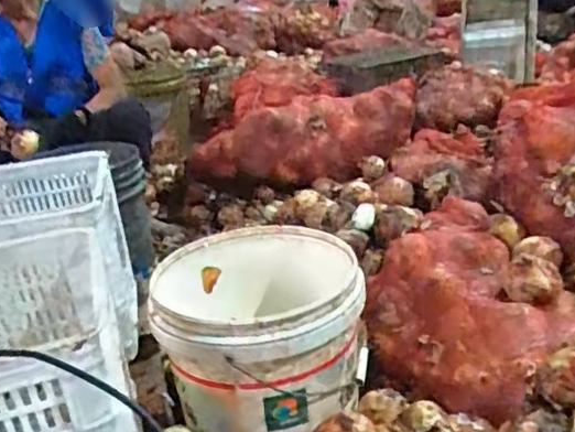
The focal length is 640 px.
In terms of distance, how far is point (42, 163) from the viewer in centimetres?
130.3

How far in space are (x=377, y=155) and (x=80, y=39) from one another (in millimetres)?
916

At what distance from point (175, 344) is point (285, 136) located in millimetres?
1080

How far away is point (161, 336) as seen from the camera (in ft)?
2.876

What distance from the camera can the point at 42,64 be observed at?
5.719ft

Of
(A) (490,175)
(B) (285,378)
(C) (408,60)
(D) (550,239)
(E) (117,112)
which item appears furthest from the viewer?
(C) (408,60)

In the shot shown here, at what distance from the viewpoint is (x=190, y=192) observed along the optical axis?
1.919 metres

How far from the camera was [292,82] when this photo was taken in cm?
270.8

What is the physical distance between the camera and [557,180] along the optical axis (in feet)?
3.956

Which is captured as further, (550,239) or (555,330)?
(550,239)

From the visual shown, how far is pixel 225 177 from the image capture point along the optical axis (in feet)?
6.127

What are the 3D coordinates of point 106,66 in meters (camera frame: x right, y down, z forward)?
(-0.522, -0.430, 1.875)

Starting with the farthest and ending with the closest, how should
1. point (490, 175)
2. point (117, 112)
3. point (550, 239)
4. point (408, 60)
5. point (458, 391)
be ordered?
point (408, 60) → point (117, 112) → point (490, 175) → point (550, 239) → point (458, 391)

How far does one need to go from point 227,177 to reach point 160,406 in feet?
3.053

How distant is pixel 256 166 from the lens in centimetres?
193.1

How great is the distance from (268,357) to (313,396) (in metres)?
0.114

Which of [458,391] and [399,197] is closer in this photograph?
[458,391]

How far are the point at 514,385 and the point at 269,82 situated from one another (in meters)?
2.009

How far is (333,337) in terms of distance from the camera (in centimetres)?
86.9

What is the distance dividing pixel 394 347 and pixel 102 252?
520 mm

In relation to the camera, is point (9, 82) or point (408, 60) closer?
point (9, 82)

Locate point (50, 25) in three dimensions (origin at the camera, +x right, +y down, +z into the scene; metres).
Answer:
(-0.651, -0.521, 1.790)

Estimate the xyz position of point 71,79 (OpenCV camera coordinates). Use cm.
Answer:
(-58.3, -36.7, 175.4)
